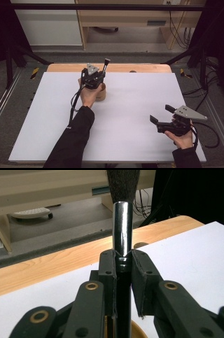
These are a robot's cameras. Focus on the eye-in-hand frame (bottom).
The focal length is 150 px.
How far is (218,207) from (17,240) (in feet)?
5.541

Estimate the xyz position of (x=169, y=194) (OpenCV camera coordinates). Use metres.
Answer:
(0.478, -0.490, 1.268)

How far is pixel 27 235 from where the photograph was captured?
1443mm

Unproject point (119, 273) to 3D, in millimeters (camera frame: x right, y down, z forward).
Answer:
(4, 11, 90)

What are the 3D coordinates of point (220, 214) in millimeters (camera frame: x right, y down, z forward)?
(785, -286, 1113)

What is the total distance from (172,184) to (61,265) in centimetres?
120.9

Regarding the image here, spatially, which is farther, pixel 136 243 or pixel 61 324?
pixel 136 243

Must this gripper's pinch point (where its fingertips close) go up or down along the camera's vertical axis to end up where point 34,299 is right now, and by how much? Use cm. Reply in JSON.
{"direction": "down", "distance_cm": 6.6}

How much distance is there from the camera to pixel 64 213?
1.785 meters

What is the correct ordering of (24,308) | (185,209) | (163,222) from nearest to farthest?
(24,308)
(163,222)
(185,209)

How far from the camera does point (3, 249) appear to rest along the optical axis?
1.212 m

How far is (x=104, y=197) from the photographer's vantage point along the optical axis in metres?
1.935

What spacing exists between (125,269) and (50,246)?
1350mm

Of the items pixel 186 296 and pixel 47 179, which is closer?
pixel 186 296

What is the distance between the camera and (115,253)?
0.089 meters

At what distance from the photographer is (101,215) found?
1778 mm

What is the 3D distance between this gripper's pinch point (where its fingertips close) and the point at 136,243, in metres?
0.284

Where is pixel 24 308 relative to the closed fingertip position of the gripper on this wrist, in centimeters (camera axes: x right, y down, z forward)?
(-14.2, 7.6, 11.5)

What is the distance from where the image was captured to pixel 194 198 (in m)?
1.251

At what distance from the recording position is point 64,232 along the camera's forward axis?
4.875 ft

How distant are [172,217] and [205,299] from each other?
1.262 meters

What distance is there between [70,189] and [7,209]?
1.593 feet

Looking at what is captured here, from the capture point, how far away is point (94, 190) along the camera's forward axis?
1315mm

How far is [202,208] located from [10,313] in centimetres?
139.6

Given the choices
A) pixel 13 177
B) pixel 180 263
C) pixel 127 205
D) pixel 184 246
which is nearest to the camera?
pixel 127 205

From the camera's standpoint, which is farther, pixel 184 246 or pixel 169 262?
pixel 184 246

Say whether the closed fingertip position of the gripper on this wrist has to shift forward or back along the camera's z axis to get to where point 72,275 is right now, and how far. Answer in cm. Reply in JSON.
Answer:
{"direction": "forward", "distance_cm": 17.0}
